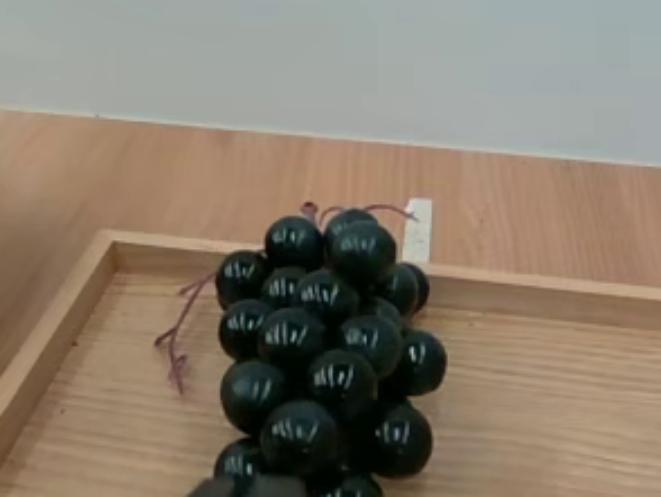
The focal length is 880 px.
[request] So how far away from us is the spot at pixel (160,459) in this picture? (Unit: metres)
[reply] The spot at pixel (160,459) has a depth from the camera of 0.278m.
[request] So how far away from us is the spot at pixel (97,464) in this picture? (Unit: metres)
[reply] The spot at pixel (97,464) has a depth from the camera of 0.276m.
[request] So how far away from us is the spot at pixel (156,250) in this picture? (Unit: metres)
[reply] The spot at pixel (156,250) has a depth from the camera of 0.354m.
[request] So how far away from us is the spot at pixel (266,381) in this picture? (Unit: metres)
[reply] The spot at pixel (266,381) has a depth from the camera of 0.241m.
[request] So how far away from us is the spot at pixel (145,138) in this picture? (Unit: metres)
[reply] The spot at pixel (145,138) has a depth from the camera of 0.483m.
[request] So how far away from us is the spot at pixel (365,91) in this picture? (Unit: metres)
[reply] The spot at pixel (365,91) has a depth from the camera of 0.472m.
